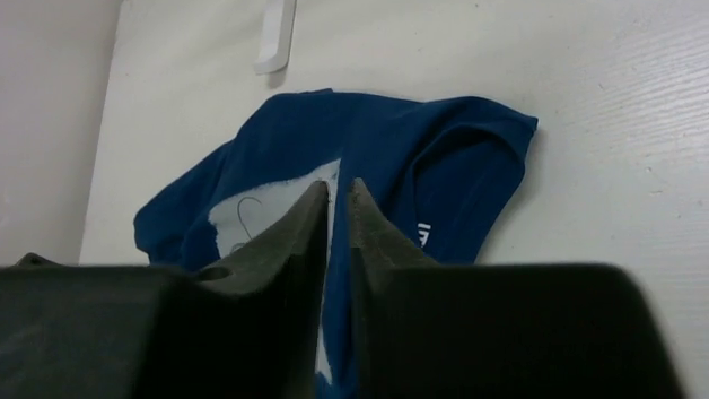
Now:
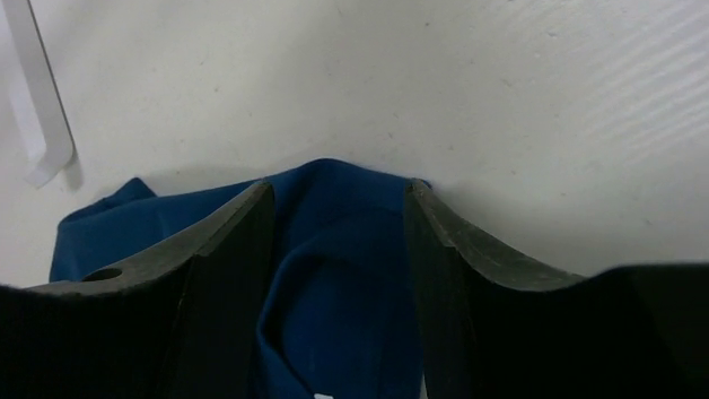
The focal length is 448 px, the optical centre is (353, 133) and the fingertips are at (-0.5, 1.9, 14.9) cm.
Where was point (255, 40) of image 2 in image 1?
[459, 29]
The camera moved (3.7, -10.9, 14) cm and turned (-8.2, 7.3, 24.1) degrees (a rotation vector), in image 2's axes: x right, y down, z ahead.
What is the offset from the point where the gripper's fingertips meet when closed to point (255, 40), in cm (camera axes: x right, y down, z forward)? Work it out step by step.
Match in image 1: (459, 29)
Lens distortion: small
Without the rotation = (459, 29) rotated by (8.2, -7.3, -24.1) degrees = (339, -62)
Disparity in y = -62 - 40 = -102 px
Pixels from centre = -62 - 133 = -195 px
Depth = (focal length * move down - pixels from centre * move ahead) / disparity = (448 * (-10.9) - (-195) * 14) / (-102) = (-4883.2 - (-2730)) / (-102) = -2153.2 / (-102) = 21.1 cm
Right of the camera = (x - centre x) * depth / focal length = (255 - 353) * 21.1 / 448 = -4.6 cm
Down from the camera = (y - centre y) * depth / focal length = (40 - 133) * 21.1 / 448 = -4.4 cm
From the fingertips = (right, down, depth) - fingertips = (-4.6, -4.4, 21.1) - (-0.5, 1.9, 14.9) = (-4.1, -6.3, 6.2) cm
Between the fingers? no
